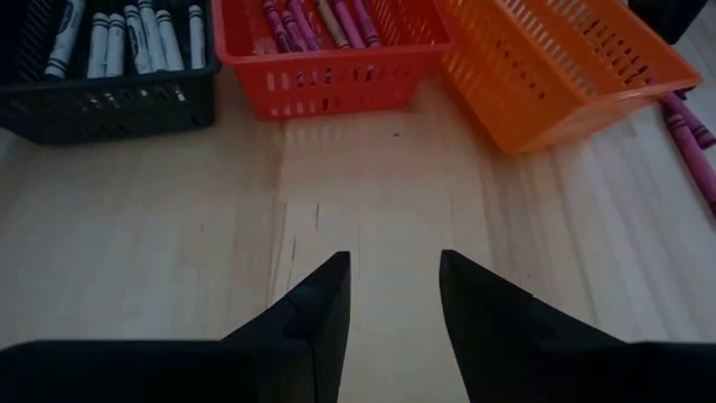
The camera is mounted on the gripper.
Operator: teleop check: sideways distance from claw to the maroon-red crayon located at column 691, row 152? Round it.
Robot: 0.20 metres right.
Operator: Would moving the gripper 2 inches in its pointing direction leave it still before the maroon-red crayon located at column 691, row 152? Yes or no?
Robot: Yes.
